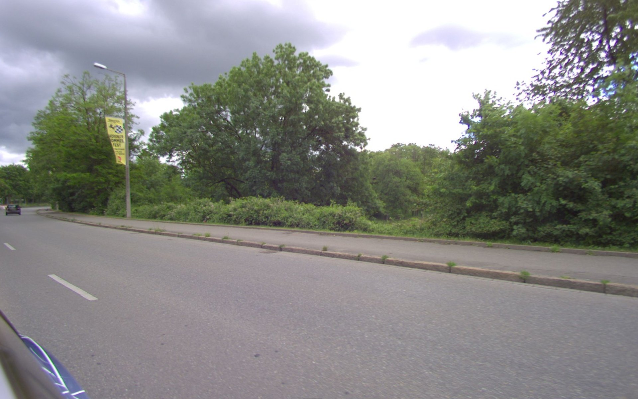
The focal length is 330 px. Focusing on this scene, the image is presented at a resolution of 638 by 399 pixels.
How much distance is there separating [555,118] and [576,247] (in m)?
3.29

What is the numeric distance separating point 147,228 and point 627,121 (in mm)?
18058

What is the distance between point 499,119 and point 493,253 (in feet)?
13.8

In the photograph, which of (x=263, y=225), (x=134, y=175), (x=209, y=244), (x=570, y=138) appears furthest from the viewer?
(x=134, y=175)

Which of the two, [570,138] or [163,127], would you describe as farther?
[163,127]

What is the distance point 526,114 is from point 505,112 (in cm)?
69

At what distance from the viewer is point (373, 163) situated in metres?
32.4

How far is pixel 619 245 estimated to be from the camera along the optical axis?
23.0 ft

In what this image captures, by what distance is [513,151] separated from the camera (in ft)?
28.7

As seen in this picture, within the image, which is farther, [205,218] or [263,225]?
[205,218]

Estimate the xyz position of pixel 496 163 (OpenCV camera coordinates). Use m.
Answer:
(4.93, -0.91, 8.95)

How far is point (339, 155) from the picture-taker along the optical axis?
98.3 feet

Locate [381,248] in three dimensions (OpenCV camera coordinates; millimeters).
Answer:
(1716, 1217, 8360)

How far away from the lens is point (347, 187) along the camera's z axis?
109 feet

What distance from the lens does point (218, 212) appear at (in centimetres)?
1861

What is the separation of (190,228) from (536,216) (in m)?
13.5

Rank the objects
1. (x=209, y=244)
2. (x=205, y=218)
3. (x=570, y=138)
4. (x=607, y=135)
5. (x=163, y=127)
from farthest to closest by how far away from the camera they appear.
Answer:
(x=163, y=127), (x=205, y=218), (x=209, y=244), (x=570, y=138), (x=607, y=135)

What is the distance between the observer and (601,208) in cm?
763

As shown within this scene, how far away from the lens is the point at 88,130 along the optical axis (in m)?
34.4

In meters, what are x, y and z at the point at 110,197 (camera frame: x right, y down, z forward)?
(-21.71, -0.11, 35.36)

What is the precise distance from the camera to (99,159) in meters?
33.2

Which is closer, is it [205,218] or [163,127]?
[205,218]

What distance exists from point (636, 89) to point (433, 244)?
17.7 feet
